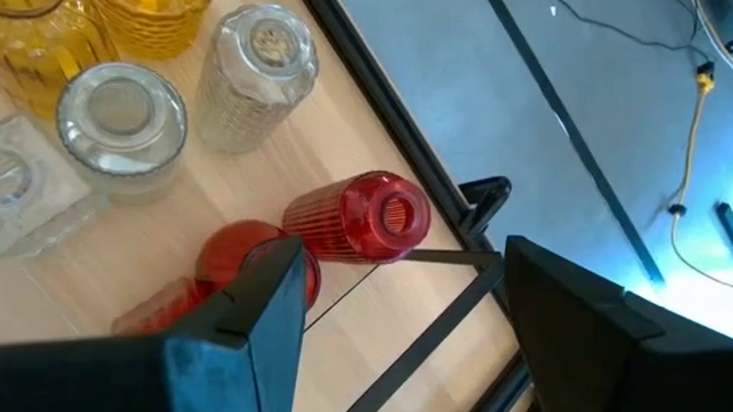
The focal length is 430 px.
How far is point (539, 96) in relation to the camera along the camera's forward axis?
1733 mm

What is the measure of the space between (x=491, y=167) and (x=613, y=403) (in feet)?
5.193

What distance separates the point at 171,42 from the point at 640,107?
2.306 m

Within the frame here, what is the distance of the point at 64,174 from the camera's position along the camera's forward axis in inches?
8.10

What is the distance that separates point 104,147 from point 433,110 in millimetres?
1397

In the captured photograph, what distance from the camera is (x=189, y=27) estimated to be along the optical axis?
0.263 meters

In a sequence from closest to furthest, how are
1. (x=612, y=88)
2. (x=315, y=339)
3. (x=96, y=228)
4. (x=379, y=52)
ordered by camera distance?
1. (x=96, y=228)
2. (x=315, y=339)
3. (x=379, y=52)
4. (x=612, y=88)

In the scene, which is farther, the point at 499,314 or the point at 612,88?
the point at 612,88

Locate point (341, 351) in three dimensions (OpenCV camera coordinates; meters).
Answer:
(-0.022, 0.128, 0.384)

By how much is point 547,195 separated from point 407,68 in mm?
756

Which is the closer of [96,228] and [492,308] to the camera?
[96,228]

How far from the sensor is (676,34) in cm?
223.3

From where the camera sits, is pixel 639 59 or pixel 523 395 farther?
pixel 639 59

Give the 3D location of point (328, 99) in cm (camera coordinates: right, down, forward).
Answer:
(-3.5, -9.8, 39.2)

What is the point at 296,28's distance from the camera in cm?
20.4

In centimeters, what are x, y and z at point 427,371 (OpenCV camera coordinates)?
(5.9, 15.9, 42.0)

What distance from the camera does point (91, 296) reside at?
270mm

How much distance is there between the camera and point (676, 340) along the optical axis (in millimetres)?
59

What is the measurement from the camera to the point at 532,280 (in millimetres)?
90

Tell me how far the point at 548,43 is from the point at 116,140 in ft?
6.394

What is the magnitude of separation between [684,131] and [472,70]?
4.535 ft

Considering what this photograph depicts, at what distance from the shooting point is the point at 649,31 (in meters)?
2.126

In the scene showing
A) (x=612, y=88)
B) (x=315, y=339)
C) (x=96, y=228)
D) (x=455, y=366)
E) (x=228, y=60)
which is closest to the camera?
(x=228, y=60)
